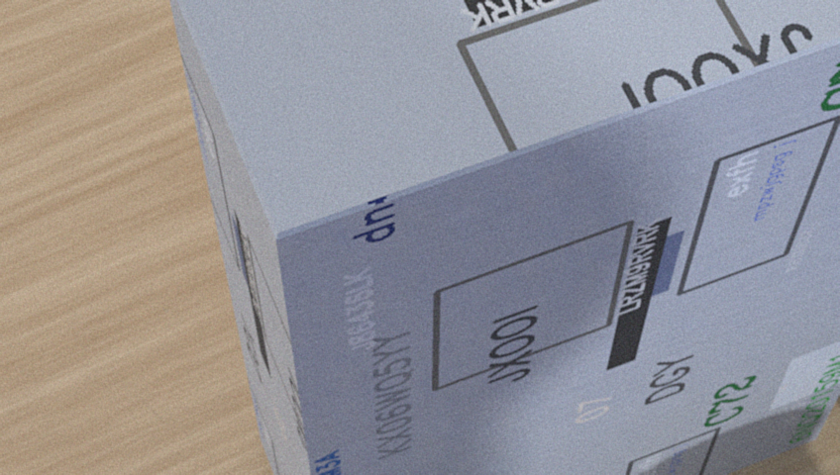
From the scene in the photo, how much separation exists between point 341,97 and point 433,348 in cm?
7.4

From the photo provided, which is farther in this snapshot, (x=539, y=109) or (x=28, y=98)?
(x=28, y=98)

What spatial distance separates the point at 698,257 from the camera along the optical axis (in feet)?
1.284

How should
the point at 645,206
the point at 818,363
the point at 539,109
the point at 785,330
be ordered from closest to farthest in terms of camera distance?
1. the point at 539,109
2. the point at 645,206
3. the point at 785,330
4. the point at 818,363

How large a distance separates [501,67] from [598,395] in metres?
0.136

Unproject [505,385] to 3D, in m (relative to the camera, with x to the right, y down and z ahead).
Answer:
(0.020, 0.034, 0.411)

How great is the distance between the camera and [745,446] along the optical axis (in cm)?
52.7

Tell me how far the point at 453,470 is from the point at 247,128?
0.499ft

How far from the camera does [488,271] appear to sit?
1.167ft

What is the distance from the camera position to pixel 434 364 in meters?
0.385

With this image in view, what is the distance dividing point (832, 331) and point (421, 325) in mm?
148

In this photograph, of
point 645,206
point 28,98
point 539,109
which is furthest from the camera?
point 28,98

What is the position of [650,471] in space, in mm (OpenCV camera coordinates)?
(65, 66, 511)

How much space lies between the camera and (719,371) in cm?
46.1

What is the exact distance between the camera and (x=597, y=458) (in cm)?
48.3

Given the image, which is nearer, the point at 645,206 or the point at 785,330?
the point at 645,206

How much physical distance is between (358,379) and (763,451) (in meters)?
0.202

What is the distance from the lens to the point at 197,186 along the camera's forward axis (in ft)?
1.941

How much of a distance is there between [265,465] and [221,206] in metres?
0.168

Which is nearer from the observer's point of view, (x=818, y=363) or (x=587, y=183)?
(x=587, y=183)

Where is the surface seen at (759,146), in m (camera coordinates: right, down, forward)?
(0.067, -0.018, 0.355)

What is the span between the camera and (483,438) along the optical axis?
1.429 ft

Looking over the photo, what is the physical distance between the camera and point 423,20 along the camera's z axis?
0.332 meters
